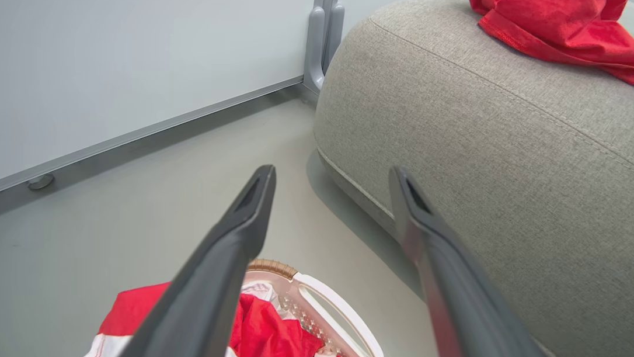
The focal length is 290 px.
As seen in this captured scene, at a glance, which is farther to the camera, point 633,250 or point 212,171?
point 212,171

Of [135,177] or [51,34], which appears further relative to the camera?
[135,177]

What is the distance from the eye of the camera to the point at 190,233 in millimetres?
462

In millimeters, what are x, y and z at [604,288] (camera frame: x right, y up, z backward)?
(255, -99, -240)

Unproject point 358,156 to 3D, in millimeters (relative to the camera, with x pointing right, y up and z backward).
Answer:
(59, 32, -394)

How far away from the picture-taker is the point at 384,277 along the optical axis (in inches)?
18.29

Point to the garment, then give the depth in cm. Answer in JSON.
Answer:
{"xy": [277, 339], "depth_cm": 26.1}

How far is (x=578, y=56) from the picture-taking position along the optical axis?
0.245 meters

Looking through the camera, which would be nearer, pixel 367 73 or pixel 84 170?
pixel 367 73

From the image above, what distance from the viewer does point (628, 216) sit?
0.216m

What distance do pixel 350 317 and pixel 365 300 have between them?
19.3 cm

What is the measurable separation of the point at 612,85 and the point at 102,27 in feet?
1.931

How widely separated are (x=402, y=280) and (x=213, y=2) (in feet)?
1.777

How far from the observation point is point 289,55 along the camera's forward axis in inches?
24.51

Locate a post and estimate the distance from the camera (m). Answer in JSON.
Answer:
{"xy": [323, 17], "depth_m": 0.595}

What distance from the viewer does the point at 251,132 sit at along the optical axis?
634 millimetres

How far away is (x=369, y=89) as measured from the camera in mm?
339

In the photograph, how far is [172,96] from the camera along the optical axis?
19.47 inches

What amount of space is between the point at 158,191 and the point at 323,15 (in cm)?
48.6
